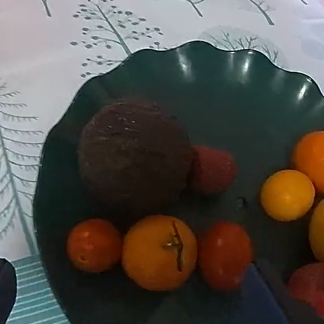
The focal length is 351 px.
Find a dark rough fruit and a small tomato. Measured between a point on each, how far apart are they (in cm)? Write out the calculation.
Dark rough fruit: pixel (136, 154), depth ≈ 16.8 cm
Small tomato: pixel (94, 245), depth ≈ 17.1 cm
Gap in the image plane ≈ 4.9 cm
Depth gap = 17.1 − 16.8 = 0.3 cm
Distance = √(gap in the image plane² + depth gap²) = √(4.9² + 0.3²) = 4.9 cm
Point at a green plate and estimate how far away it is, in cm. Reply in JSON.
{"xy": [241, 84], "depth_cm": 24.8}
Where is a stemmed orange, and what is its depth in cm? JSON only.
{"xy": [159, 253], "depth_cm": 16.5}
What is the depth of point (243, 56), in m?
0.248
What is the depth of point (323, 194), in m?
0.196
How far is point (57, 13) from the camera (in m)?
0.293
